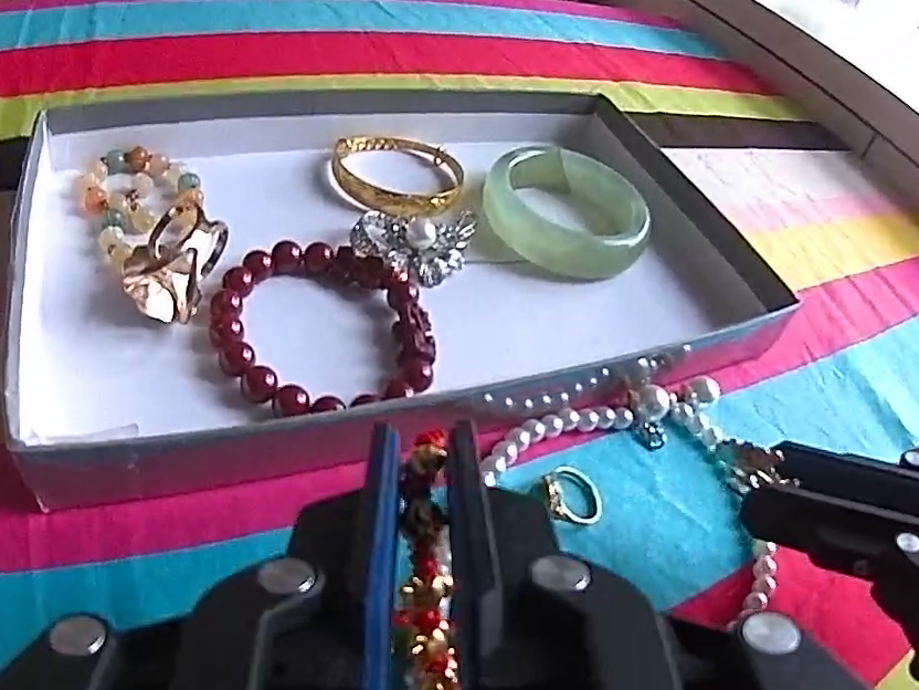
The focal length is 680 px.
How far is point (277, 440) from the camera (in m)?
0.17
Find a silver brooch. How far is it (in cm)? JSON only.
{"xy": [423, 250], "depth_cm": 26.1}
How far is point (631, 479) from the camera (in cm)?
21.3
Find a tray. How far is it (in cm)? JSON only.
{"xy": [116, 405], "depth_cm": 18.9}
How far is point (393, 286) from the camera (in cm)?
23.9
